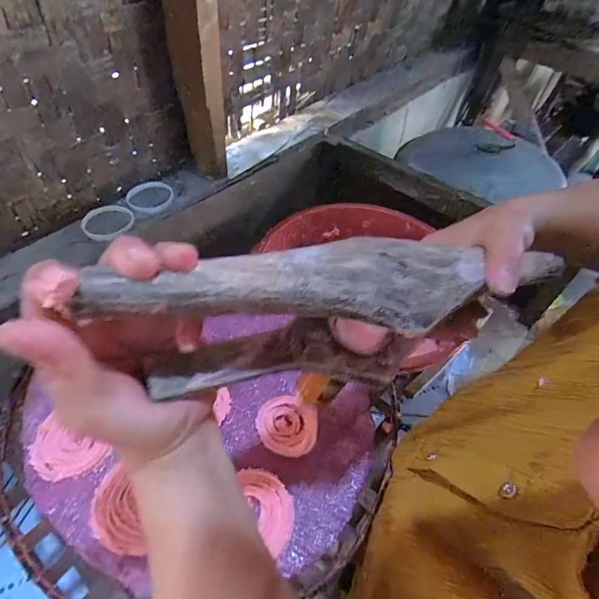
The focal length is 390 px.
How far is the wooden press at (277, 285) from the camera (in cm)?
22.4
